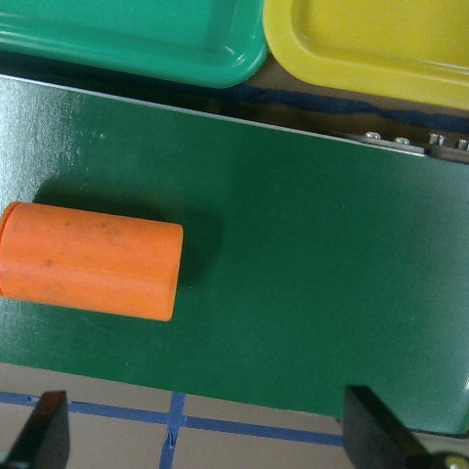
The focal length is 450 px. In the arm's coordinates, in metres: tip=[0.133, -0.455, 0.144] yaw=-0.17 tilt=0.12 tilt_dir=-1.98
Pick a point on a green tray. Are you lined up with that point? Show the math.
Green tray: at (207, 43)
Spot straight below the gripper: (196, 310)
Gap right in the picture ≈ 0.009 m
Gap up in the picture ≈ 0.141 m
Picture right, in the arm's axes = (cos(yaw), sin(yaw)) = (cos(-0.17), sin(-0.17)) = (0.986, -0.169)
Picture up, in the arm's axes = (-sin(yaw), cos(yaw)) = (0.169, 0.986)
Move = gap right * picture right + gap up * picture up = 0.009 * (0.986, -0.169) + 0.141 * (0.169, 0.986) = (0.033, 0.138) m
Goal = tip + move = (0.133, -0.455) + (0.033, 0.138) = (0.166, -0.317) m
Length of the move = sqrt(0.033^2 + 0.138^2) = 0.142 m
Lined up (within 0.02 m)? 0.142 >= 0.02, so no
